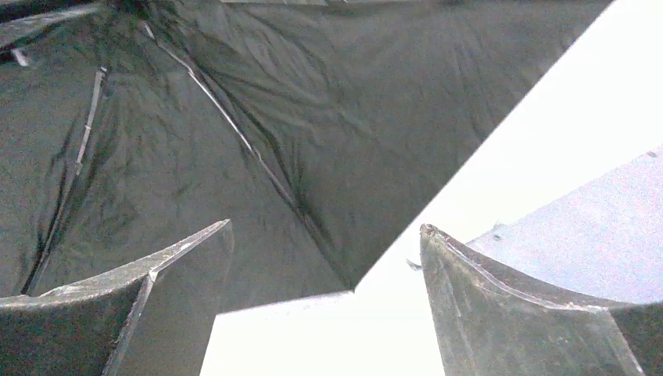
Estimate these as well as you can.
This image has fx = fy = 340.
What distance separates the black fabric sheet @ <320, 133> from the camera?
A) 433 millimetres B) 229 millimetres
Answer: A)
